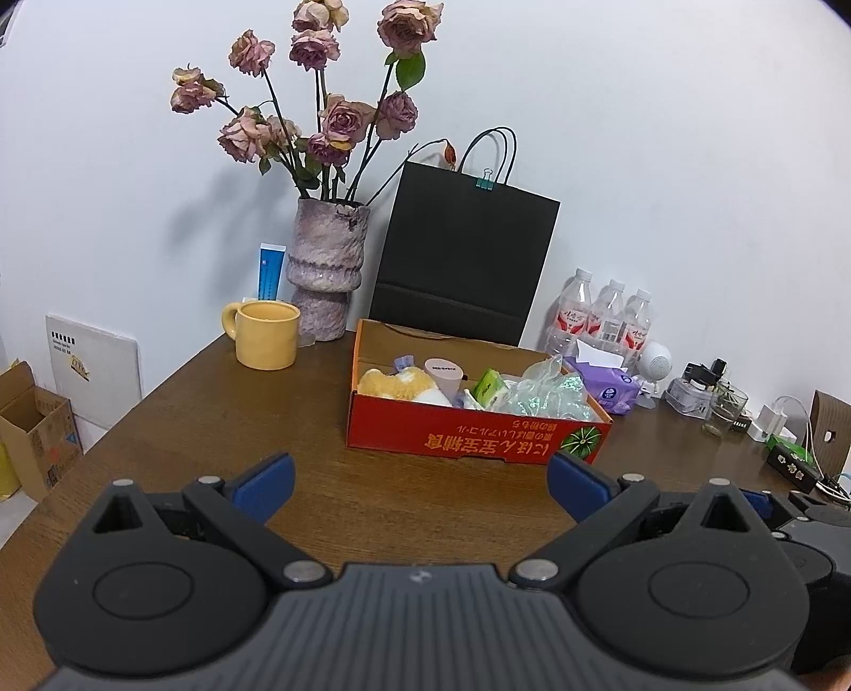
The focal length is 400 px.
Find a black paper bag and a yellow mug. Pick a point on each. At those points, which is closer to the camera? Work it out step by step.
Black paper bag: at (465, 248), depth ≈ 60.9 cm
Yellow mug: at (264, 327), depth ≈ 51.9 cm
Compare the depths: 51.9 < 60.9
Closer to the camera: yellow mug
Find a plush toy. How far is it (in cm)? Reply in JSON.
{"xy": [412, 385], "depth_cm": 48.7}
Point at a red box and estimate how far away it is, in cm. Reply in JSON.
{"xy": [379, 423], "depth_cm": 42.2}
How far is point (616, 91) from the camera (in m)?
0.58
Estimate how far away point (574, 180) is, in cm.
66.5
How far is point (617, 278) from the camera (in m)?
0.73
